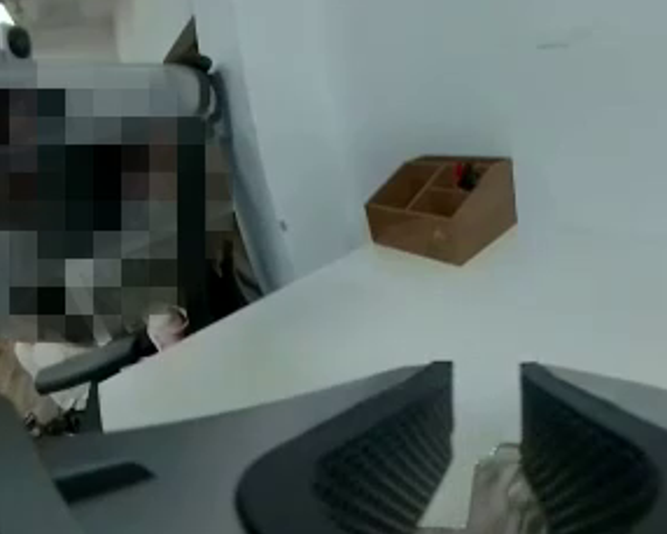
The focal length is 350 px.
[request] Which is the closer of the two, the spot at 350,38 or the spot at 521,353?
[reply] the spot at 521,353
[request] I'd like to know which is nearer the camera: the spot at 227,234 or the spot at 309,348.
[reply] the spot at 309,348
[request] Which would the camera see as farther away: the spot at 248,122 or the spot at 504,360?
[reply] the spot at 248,122
[request] How much is the distance from the spot at 521,353 to the spot at 248,122 in mm?
[reply] 733mm
[request] How far are the spot at 350,38 and the spot at 227,234 from each other in mm?
[reply] 573mm
